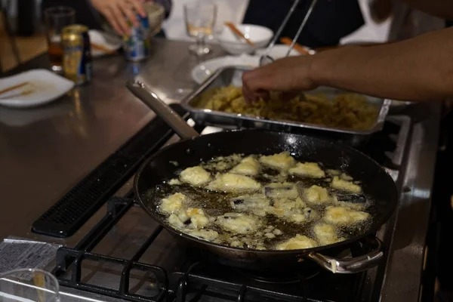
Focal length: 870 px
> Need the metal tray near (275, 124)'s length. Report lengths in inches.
Approximately 11.6 inches
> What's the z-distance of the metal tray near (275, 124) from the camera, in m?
Approximately 1.265 meters
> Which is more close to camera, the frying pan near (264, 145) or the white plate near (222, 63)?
The frying pan
